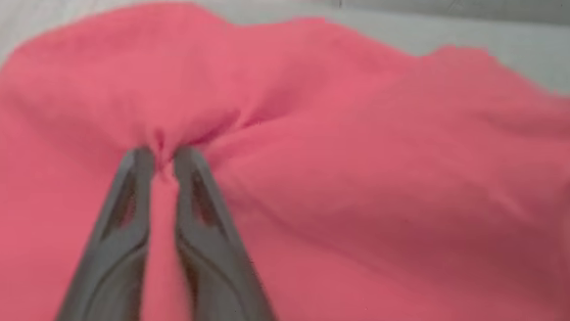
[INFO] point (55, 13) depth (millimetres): 826
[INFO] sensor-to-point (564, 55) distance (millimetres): 316
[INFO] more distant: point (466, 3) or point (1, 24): point (1, 24)
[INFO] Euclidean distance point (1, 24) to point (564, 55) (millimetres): 825
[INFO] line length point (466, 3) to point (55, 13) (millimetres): 680
